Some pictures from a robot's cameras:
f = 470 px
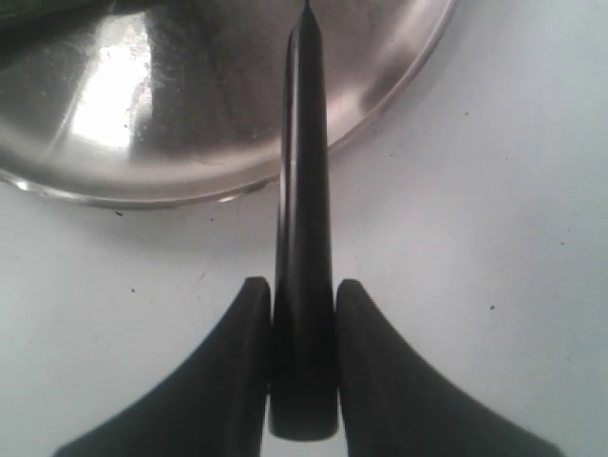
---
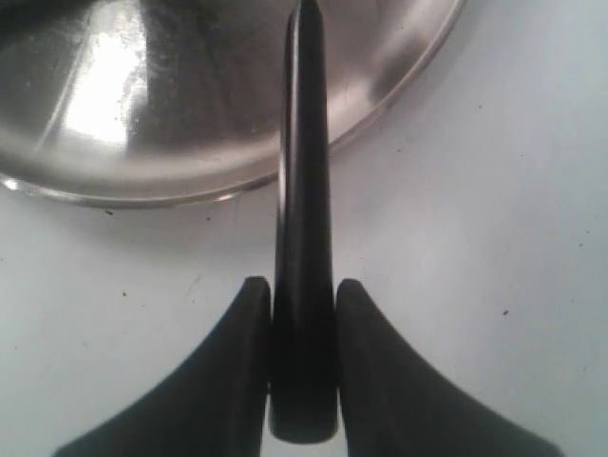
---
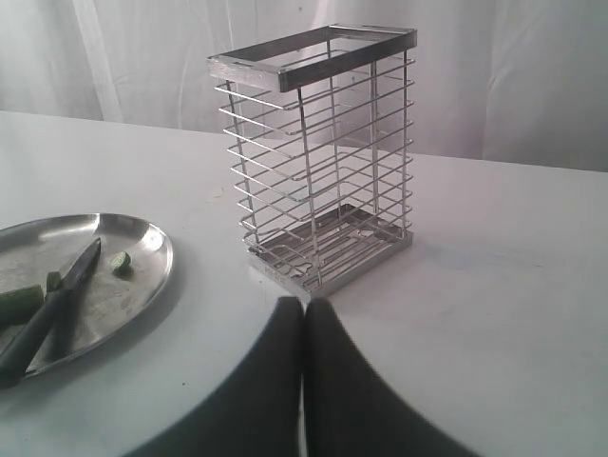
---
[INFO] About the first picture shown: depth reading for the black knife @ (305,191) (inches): 5.5
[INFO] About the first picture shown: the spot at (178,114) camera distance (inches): 7.8
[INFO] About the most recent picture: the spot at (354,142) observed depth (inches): 31.9
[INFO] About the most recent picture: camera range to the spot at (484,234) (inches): 19.6
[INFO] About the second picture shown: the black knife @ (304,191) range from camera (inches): 5.2
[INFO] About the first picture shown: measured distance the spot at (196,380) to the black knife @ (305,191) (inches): 2.8
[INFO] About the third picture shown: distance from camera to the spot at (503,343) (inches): 14.1
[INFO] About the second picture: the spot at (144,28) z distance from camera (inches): 7.5
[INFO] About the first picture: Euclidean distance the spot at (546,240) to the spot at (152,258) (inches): 6.4
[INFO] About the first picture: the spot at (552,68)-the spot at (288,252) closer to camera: spot at (288,252)
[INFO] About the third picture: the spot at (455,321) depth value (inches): 15.1
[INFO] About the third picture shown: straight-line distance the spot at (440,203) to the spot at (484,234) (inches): 3.2
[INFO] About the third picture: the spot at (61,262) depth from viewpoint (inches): 19.3
